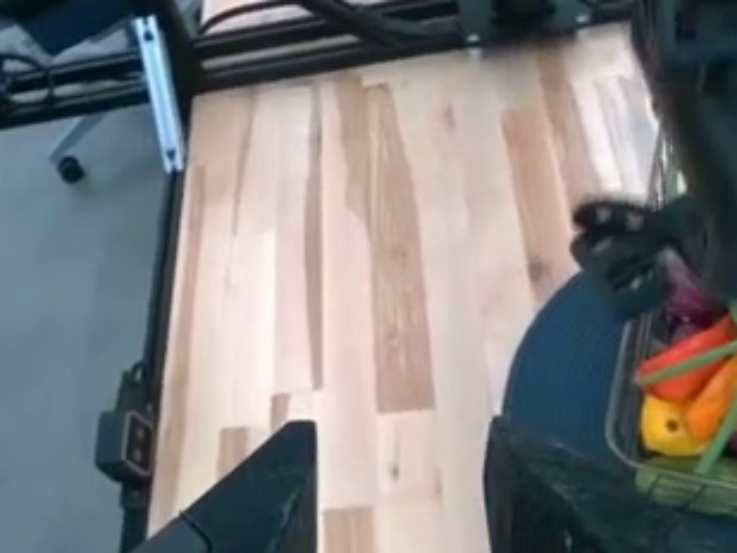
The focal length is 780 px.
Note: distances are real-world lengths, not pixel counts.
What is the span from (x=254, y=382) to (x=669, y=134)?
0.428 meters

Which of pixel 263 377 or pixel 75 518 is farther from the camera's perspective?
pixel 75 518

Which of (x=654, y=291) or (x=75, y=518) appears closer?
(x=654, y=291)

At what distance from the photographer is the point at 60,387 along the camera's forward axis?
164.8cm

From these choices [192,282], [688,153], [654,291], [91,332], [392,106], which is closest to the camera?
[688,153]

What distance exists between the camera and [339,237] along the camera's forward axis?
72.0 centimetres

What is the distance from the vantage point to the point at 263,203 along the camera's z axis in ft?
2.492

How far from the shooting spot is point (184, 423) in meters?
0.637

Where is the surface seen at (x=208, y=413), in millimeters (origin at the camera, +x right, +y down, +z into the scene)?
(-135, 116, 638)

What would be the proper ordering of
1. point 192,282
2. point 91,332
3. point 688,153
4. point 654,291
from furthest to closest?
1. point 91,332
2. point 192,282
3. point 654,291
4. point 688,153

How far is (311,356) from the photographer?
65.3 cm

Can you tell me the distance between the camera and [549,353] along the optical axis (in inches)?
24.32

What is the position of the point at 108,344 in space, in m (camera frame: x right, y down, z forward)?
(-0.582, 0.153, 1.688)

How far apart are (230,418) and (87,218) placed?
1440 millimetres

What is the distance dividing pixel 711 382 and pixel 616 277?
0.134 meters

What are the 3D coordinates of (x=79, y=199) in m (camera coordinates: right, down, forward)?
(-0.743, -0.198, 1.958)

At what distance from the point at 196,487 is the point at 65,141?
161.2 cm

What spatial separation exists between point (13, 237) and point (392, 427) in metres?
1.629

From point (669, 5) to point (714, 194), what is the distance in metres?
0.066

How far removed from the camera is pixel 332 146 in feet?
2.583

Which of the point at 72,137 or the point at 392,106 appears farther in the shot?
the point at 72,137

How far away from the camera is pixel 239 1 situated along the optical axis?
0.942 metres

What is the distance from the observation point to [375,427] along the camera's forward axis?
1.992 ft
